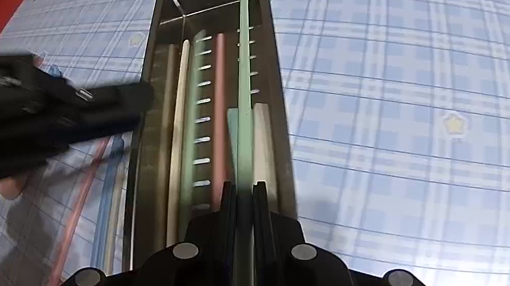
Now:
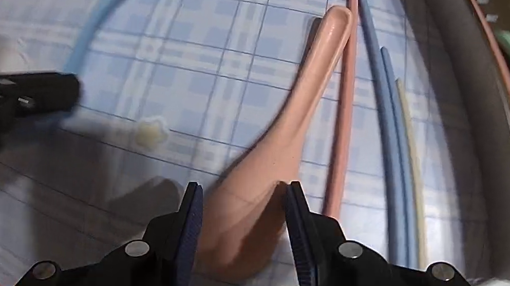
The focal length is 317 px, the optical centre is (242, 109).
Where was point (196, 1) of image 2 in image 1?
hidden
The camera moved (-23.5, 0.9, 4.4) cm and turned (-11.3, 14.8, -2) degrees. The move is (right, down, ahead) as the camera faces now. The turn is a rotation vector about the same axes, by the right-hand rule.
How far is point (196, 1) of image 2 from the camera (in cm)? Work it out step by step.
Match in image 1: hidden, so can't triangulate
Depth by eye ≈ 18.3 cm
